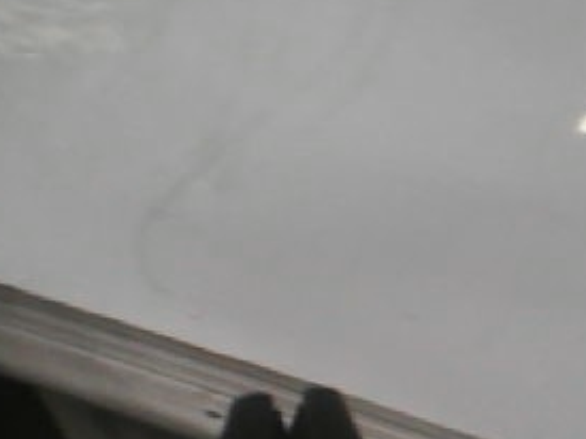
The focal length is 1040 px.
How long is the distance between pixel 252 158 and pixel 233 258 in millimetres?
22

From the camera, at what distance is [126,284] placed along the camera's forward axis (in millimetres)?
235

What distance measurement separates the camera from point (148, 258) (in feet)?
0.76

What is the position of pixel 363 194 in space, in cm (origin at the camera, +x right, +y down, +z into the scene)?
(1.4, -0.5, 21.3)

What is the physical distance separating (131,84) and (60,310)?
55 mm

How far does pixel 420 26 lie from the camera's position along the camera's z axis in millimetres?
204

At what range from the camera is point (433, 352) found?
213 millimetres

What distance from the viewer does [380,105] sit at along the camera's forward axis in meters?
0.21

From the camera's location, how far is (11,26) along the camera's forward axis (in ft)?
0.78

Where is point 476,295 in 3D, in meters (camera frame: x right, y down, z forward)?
(0.036, 0.015, 0.208)

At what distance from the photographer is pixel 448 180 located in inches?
8.15

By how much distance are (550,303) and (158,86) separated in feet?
0.31

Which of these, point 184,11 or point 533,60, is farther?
point 184,11

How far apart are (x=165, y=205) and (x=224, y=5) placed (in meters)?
0.05

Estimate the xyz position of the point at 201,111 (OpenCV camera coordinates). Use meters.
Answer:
(-0.020, -0.023, 0.223)

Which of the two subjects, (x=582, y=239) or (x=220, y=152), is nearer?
(x=582, y=239)

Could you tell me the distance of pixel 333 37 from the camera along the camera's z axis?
0.21m

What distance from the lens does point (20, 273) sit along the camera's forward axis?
24.4cm

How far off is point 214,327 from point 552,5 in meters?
0.10

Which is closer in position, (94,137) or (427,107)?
(427,107)

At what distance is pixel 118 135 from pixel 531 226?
9.2 centimetres
